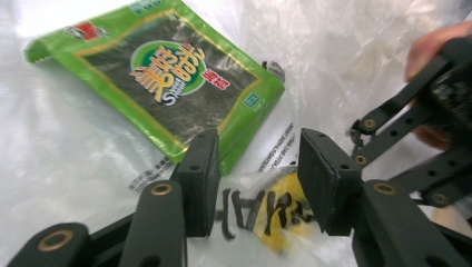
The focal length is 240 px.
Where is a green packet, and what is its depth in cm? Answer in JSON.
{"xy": [174, 76], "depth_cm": 16.9}
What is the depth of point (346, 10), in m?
0.311
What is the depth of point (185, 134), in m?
0.150
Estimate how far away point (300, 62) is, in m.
0.237
